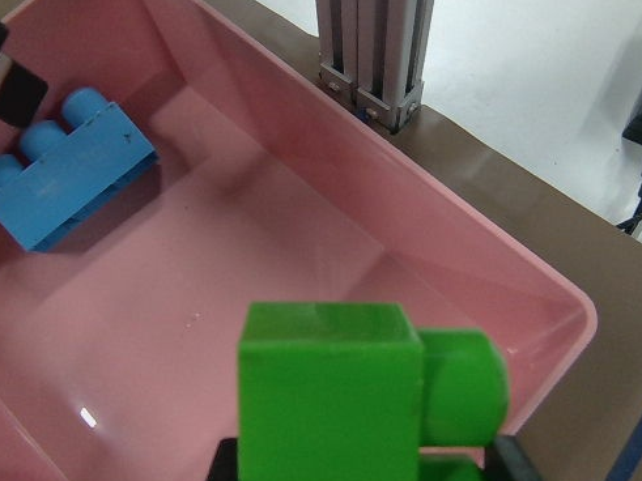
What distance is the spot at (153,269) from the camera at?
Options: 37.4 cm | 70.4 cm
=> 37.4 cm
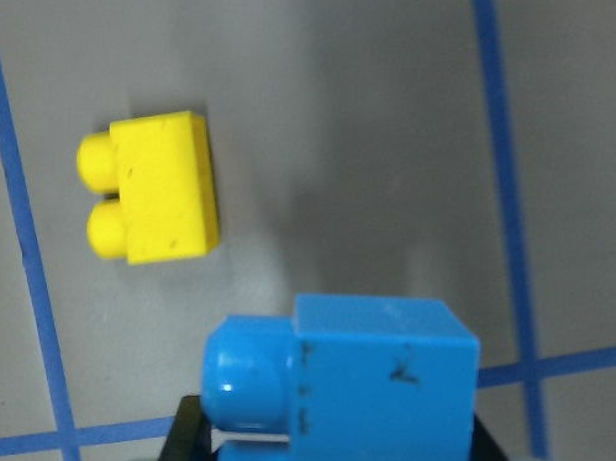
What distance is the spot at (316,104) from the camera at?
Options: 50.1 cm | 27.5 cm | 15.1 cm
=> 27.5 cm
